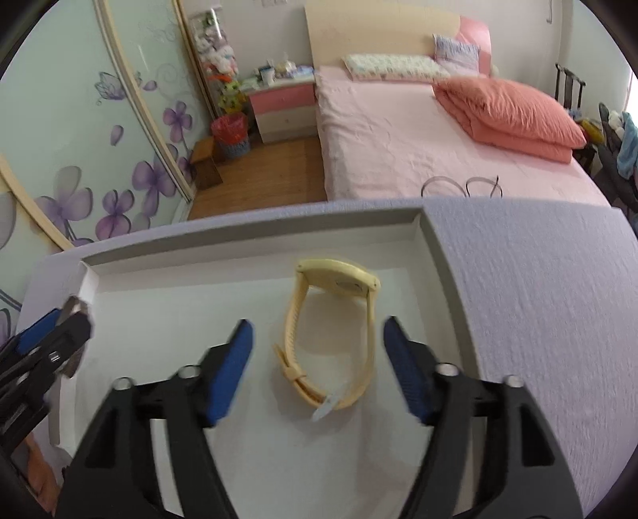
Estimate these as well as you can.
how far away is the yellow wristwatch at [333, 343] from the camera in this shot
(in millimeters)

It's about 142 mm away.

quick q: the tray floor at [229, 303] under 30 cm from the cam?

Yes

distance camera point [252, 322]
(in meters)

It's about 0.156 m away.

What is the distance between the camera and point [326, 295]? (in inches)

Around 6.3 in.

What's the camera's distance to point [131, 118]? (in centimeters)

81.0 cm from the camera.

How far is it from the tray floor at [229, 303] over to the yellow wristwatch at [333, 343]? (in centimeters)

roughly 7.8 cm

